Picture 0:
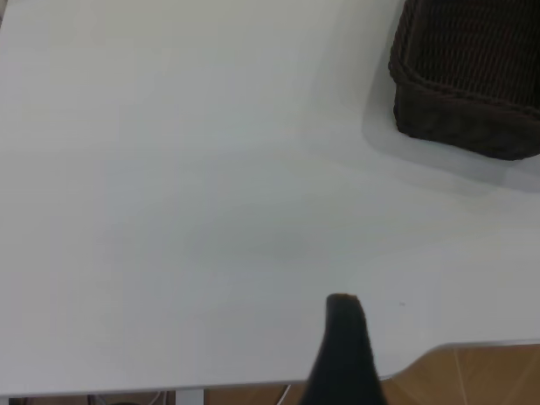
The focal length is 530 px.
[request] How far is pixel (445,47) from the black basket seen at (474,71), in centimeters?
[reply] Roughly 4.3 centimeters.
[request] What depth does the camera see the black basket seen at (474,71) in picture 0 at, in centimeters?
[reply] Roughly 58.0 centimeters.
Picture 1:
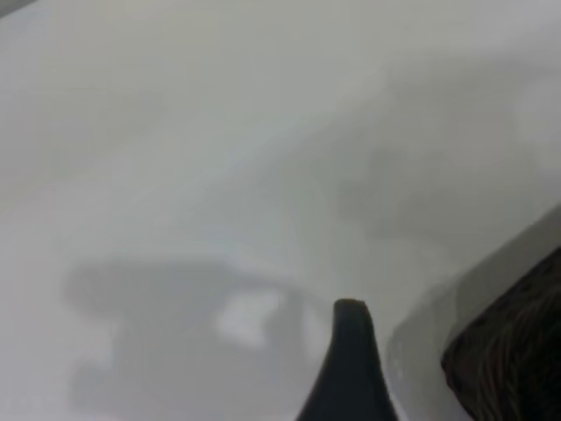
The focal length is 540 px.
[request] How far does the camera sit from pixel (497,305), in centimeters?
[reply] Roughly 36.0 centimeters.
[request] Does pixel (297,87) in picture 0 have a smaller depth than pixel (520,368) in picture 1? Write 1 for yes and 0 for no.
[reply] 0
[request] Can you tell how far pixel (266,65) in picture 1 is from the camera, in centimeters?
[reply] Roughly 38.2 centimeters.
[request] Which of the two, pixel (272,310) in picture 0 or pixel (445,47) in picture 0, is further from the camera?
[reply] Pixel (445,47) in picture 0.
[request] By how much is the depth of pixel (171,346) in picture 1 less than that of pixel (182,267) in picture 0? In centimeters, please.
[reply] 16.5 centimeters.
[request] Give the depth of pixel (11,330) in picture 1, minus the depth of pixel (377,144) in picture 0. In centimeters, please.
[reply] -23.5 centimeters.
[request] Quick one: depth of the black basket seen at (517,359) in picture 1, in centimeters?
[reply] Roughly 32.5 centimeters.
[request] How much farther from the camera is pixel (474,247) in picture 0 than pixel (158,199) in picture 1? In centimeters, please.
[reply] 15.1 centimeters.
